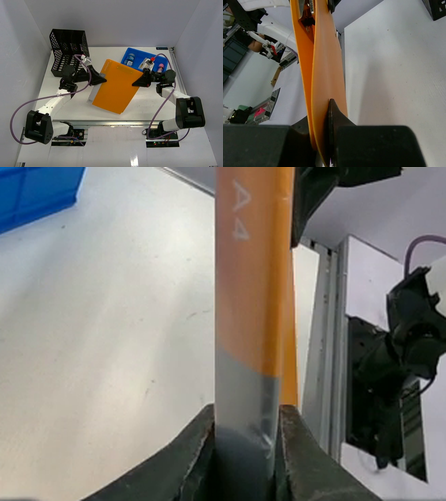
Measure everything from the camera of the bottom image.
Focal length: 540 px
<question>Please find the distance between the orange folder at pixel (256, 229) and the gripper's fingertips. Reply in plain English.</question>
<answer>I'd put it at 65 mm.</answer>
